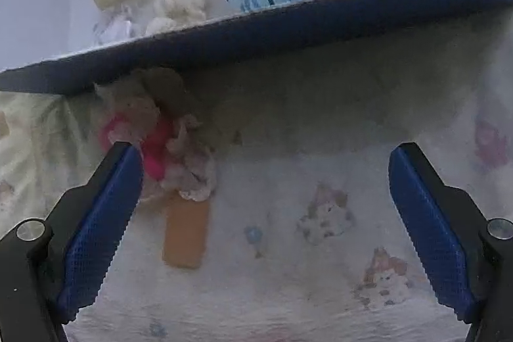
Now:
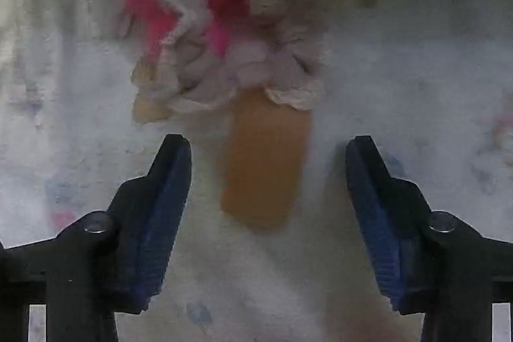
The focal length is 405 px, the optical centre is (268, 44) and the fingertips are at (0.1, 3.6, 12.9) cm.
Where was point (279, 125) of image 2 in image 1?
[191, 210]
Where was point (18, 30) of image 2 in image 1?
[37, 163]
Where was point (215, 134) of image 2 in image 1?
[157, 218]
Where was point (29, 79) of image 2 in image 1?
[47, 195]
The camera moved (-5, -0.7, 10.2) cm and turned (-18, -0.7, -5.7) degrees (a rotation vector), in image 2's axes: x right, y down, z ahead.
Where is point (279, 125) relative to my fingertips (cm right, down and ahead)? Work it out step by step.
In image 1: (191, 210)
Lens distortion: too large to triangulate
Depth by eye ≈ 13.0 cm
Right of the camera = (x − centre x) × depth ÷ focal length = (279 − 268) × 13.0 ÷ 405 = 0.4 cm
Down from the camera = (y − centre y) × depth ÷ focal length = (125 − 44) × 13.0 ÷ 405 = 2.6 cm
From the fingertips = (right, down, depth) − fingertips = (0.4, 2.6, 13.0) − (0.1, 3.6, 12.9) = (0.3, -1.0, 0.1) cm
Between the fingers? yes
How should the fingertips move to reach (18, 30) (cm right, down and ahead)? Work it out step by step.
In image 1: (37, 163)
Lens distortion: too large to triangulate
Depth by eye ≈ 18.6 cm
Right of the camera ≈ -13.4 cm
Down from the camera ≈ -0.7 cm
From the fingertips = (right, down, depth) − fingertips = (-13.4, -0.7, 18.6) − (0.1, 3.6, 12.9) = (-13.5, -4.3, 5.7) cm
Between the fingers? no
